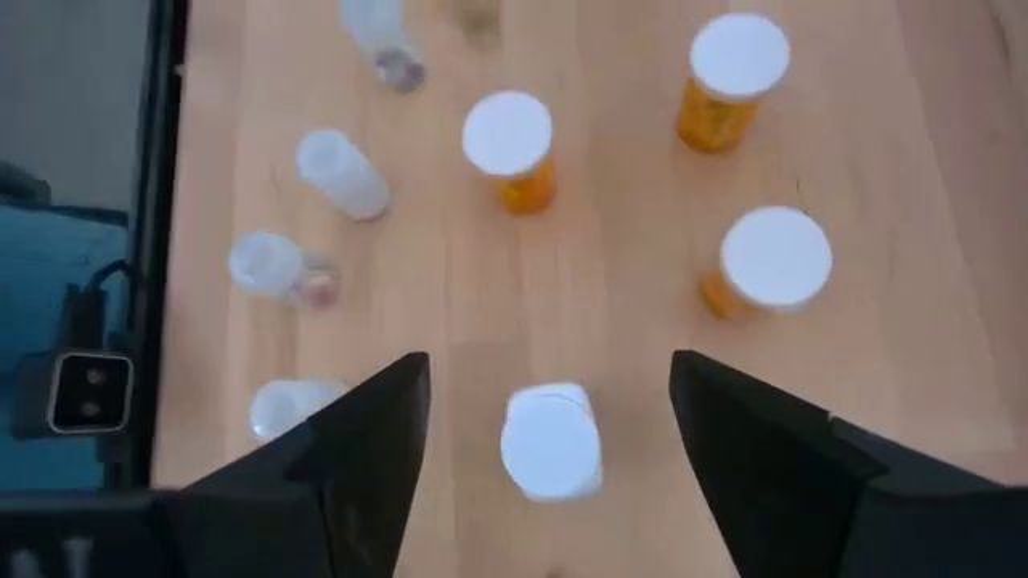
The vector from the white bottle seen at (338,170) to the round cap seen at (508,122) has a length of 9.2 centimeters.
The estimated depth of the round cap seen at (508,122) from the camera is 25.6 centimeters.
The span of the white bottle seen at (338,170) along its longest direction is 6.3 centimeters.
The real width of the round cap seen at (508,122) is roughly 4.4 centimeters.
The white bottle seen at (338,170) lies at roughly 27.1 centimeters from the camera.
A grasp on the white bottle seen at (338,170) requires a jaw opening of about 3.0 centimeters.
